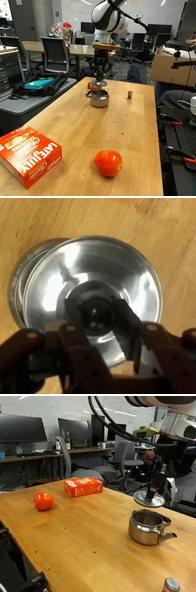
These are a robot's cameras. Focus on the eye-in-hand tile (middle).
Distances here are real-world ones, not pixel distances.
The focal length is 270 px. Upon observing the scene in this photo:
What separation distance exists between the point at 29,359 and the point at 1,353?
12mm

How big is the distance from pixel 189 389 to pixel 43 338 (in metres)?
0.06

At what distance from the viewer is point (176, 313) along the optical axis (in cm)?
36.1

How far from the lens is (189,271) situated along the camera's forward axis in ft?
1.16

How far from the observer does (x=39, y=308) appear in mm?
179

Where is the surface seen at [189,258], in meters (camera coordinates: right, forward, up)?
(0.110, 0.352, 0.047)

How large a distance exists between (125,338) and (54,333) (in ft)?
0.16

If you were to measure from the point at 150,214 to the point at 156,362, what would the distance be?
259mm

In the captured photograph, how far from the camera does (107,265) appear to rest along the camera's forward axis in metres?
0.18

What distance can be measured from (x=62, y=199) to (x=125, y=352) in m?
0.21

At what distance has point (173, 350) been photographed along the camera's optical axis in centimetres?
10.9

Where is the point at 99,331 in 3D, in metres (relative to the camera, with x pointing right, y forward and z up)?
(0.001, 0.170, -0.022)

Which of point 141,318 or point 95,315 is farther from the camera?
point 141,318

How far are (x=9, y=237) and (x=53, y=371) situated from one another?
0.712 feet

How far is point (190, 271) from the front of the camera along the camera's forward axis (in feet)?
1.17

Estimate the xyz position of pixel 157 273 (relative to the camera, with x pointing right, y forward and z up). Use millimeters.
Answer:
(72, 345, 29)

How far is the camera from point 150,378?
102 mm

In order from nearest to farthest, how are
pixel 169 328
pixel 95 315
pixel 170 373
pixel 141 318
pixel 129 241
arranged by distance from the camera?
pixel 170 373 → pixel 95 315 → pixel 141 318 → pixel 129 241 → pixel 169 328

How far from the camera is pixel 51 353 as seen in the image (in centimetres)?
11.6

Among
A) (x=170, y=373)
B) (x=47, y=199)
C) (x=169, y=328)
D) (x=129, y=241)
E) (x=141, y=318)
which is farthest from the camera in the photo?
(x=169, y=328)

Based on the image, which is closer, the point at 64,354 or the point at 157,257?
the point at 64,354

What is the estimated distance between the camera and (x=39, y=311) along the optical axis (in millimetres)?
179

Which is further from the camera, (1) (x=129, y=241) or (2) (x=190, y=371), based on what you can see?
(1) (x=129, y=241)
